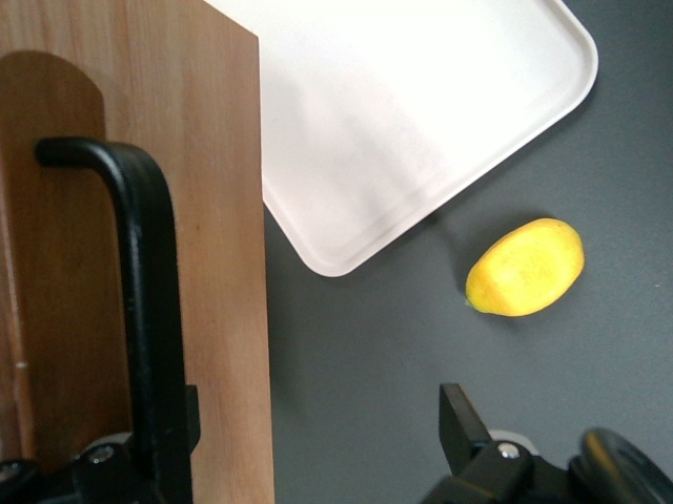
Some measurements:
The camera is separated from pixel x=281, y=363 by 0.407 m.
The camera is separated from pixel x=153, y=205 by 0.100 m.
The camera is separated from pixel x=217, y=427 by 0.176 m.
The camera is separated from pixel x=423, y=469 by 0.363 m.
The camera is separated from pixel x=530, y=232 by 0.270 m.
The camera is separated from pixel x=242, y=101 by 0.198 m.
